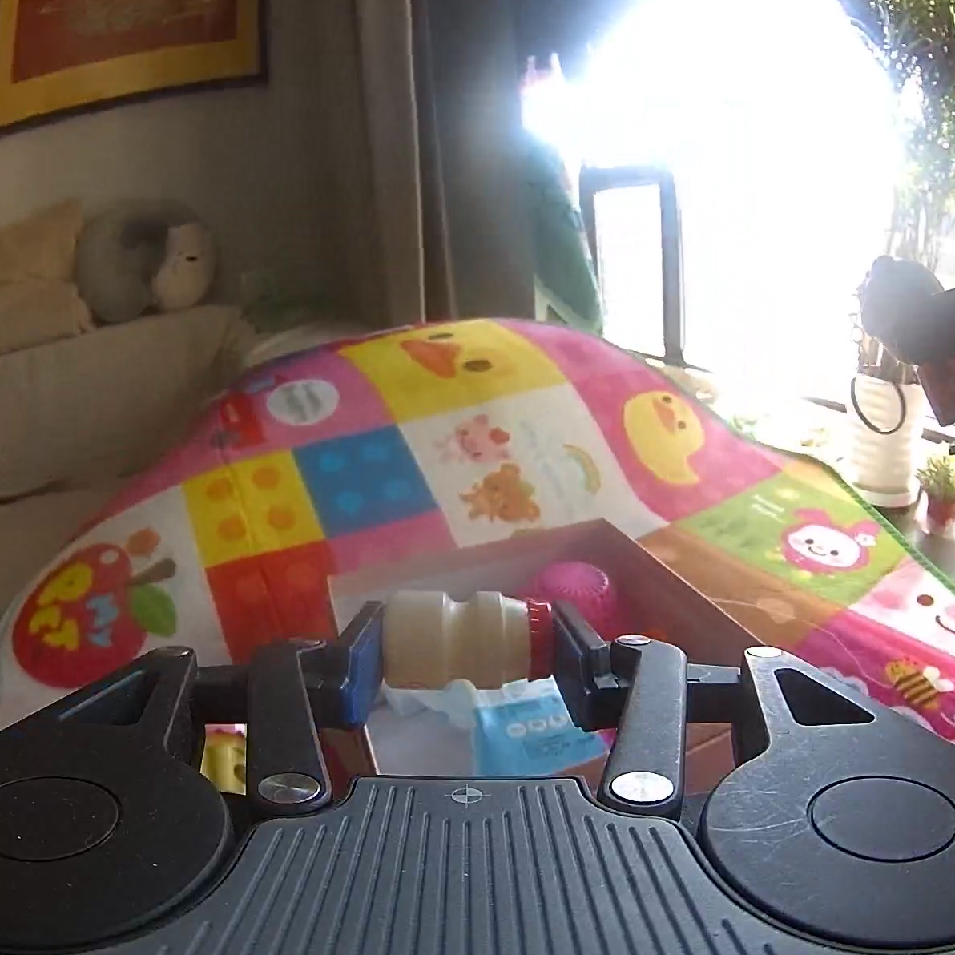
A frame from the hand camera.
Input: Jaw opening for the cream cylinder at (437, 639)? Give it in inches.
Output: ~0.6 in
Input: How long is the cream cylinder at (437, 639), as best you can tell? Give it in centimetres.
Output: ~3.0 cm
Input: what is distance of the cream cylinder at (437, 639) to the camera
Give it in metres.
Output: ~0.118 m
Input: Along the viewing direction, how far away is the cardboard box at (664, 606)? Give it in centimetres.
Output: ~34.6 cm
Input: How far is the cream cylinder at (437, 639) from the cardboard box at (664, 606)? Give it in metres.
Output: ~0.267 m
